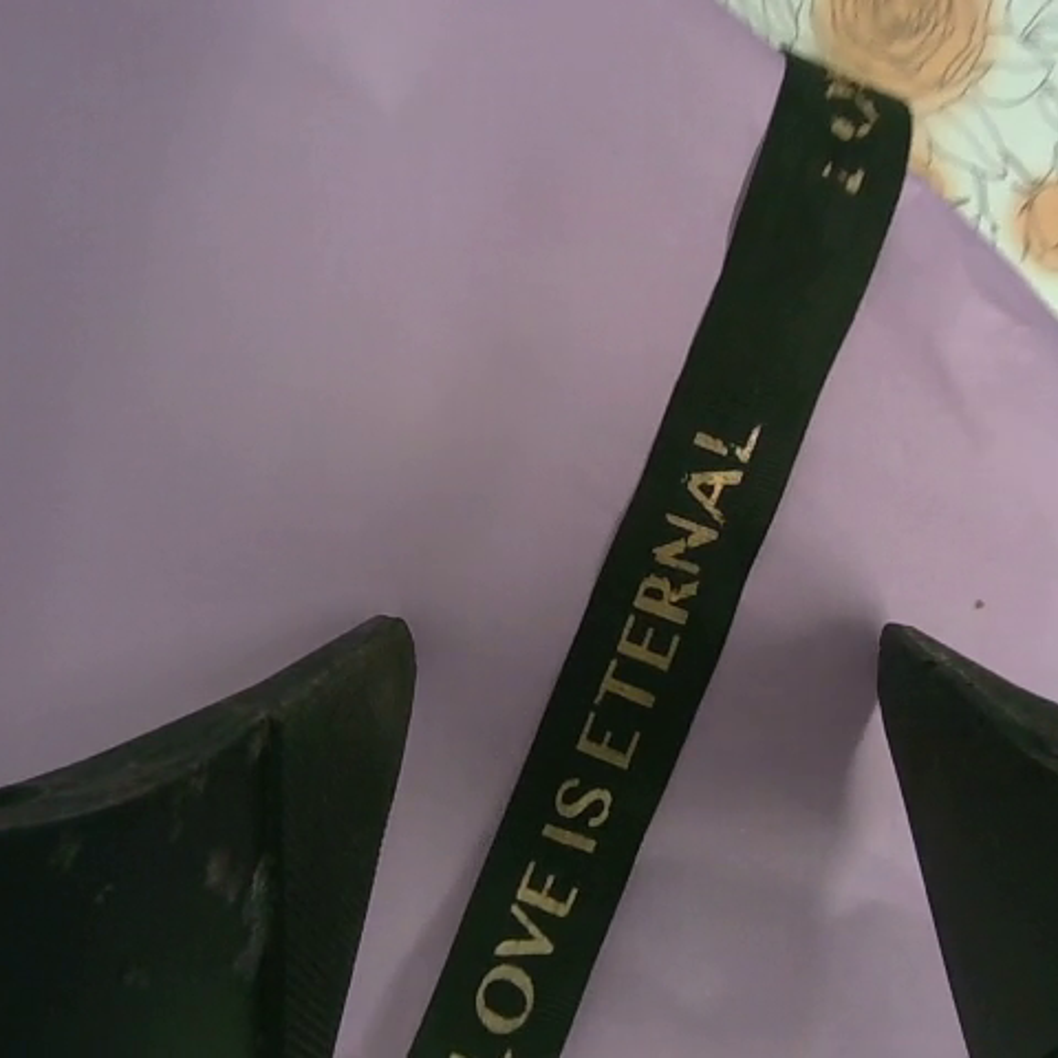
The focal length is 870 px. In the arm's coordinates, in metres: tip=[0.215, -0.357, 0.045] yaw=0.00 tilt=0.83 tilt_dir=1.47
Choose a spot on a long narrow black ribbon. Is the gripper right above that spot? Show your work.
Long narrow black ribbon: at (823, 197)
Where the gripper would land: (642, 639)
Offset right in the image ~ 0.029 m
Offset up in the image ~ 0.074 m
Image right, in the arm's axes = (cos(yaw), sin(yaw)) = (cos(0.00), sin(0.00)) = (1.000, 0.000)
Image up, in the arm's axes = (-sin(yaw), cos(yaw)) = (0.000, 1.000)
Move = offset right * image right + offset up * image up = 0.029 * (1.000, 0.000) + 0.074 * (0.000, 1.000) = (0.029, 0.074) m
Target = tip + move = (0.215, -0.357) + (0.029, 0.074) = (0.244, -0.283) m
Distance to move = sqrt(0.029**2 + 0.074**2) = 0.079 m
Lined up (within 0.02 m)? 0.079 >= 0.02, so no
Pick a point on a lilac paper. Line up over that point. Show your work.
Lilac paper: at (322, 292)
Where the gripper would land: (642, 639)
Offset right in the image ~ -0.051 m
Offset up in the image ~ 0.057 m
Image right, in the arm's axes = (cos(yaw), sin(yaw)) = (cos(0.00), sin(0.00)) = (1.000, 0.000)
Image up, in the arm's axes = (-sin(yaw), cos(yaw)) = (0.000, 1.000)
Move = offset right * image right + offset up * image up = -0.051 * (1.000, 0.000) + 0.057 * (0.000, 1.000) = (-0.051, 0.057) m
Target = tip + move = (0.215, -0.357) + (-0.051, 0.057) = (0.164, -0.300) m
Distance to move = sqrt((-0.051)**2 + 0.057**2) = 0.076 m
Lined up before the move (within 0.02 m)? 0.076 >= 0.02, so no
